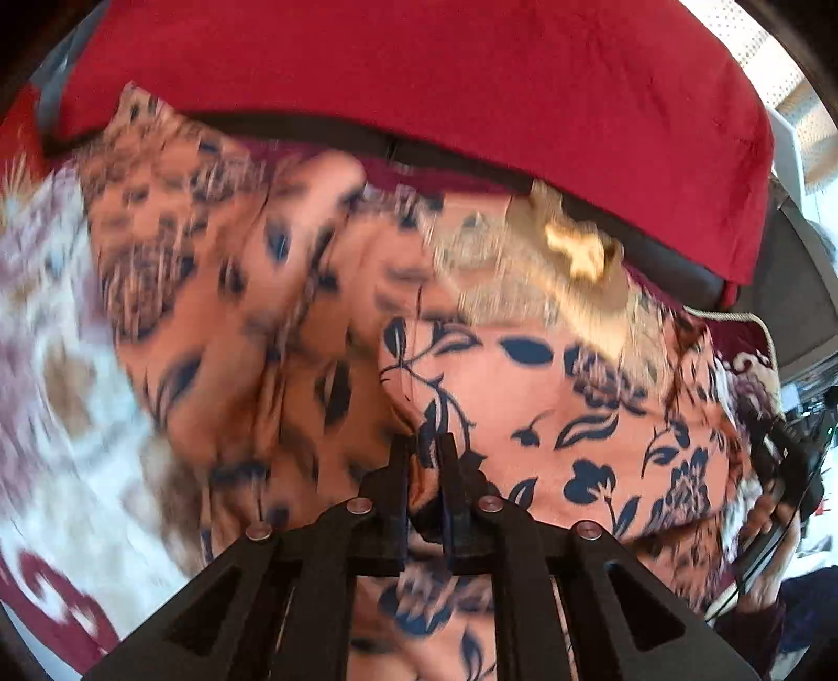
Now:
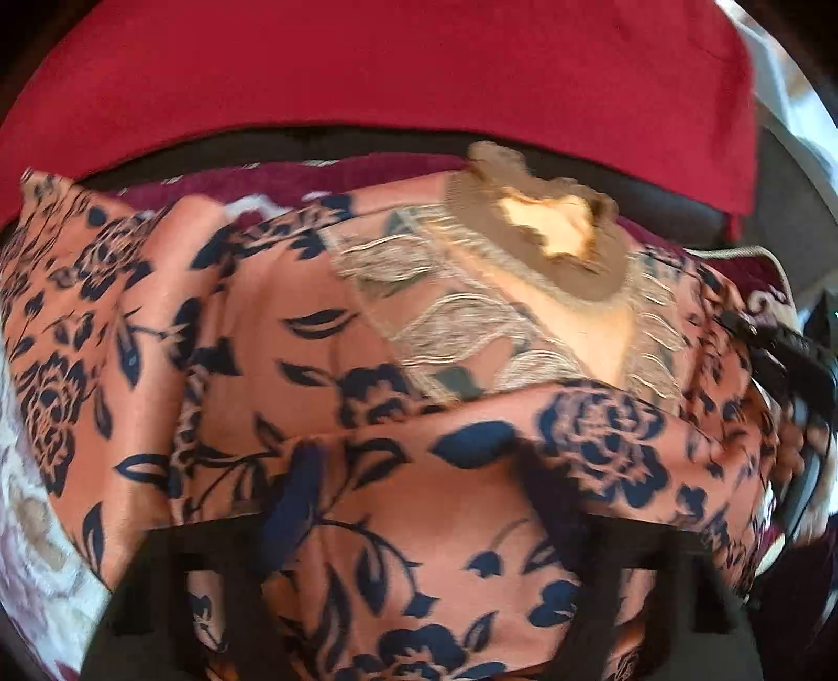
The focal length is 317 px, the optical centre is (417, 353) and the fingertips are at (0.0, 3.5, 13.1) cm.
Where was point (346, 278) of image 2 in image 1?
[433, 247]
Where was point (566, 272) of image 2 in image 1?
[587, 286]
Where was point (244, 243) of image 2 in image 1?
[359, 204]
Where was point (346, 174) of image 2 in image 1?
[425, 180]
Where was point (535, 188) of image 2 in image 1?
[568, 224]
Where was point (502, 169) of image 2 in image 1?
[547, 205]
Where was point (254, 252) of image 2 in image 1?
[365, 213]
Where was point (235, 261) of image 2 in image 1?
[350, 214]
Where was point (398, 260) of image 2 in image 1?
[471, 245]
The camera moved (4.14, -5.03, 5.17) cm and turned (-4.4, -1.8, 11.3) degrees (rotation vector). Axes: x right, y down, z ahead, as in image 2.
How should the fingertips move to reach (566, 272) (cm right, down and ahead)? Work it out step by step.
Match in image 1: (587, 286)
Lens distortion: too large to triangulate
Depth ~ 15.7 cm
Right of the camera ~ 8.2 cm
Down from the camera ~ -4.5 cm
From the fingertips = (right, down, depth) - fingertips = (8.2, -4.5, 15.7) - (0.0, 3.5, 13.1) = (8.2, -8.0, 2.6) cm
If I closed now, would that point be between the fingertips? no
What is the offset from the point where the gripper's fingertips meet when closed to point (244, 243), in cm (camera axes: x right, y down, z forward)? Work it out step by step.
Match in image 1: (359, 204)
Lens distortion: too large to triangulate
Depth ~ 14.5 cm
Right of the camera ~ -9.3 cm
Down from the camera ~ -6.0 cm
From the fingertips = (right, down, depth) - fingertips = (-9.3, -6.0, 14.5) - (0.0, 3.5, 13.1) = (-9.3, -9.5, 1.4) cm
If I closed now, would that point be between the fingertips? no
